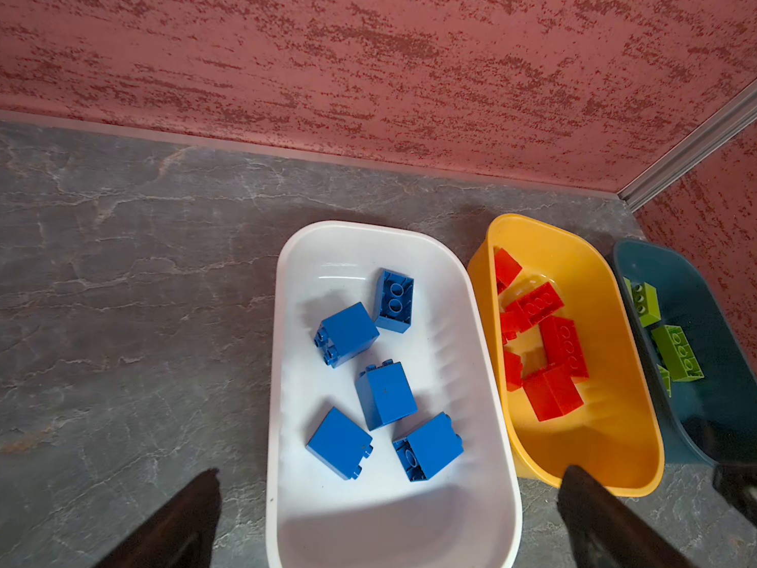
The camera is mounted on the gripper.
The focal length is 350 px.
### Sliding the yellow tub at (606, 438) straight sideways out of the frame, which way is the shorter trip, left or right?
right

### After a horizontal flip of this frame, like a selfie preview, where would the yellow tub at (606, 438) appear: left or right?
left

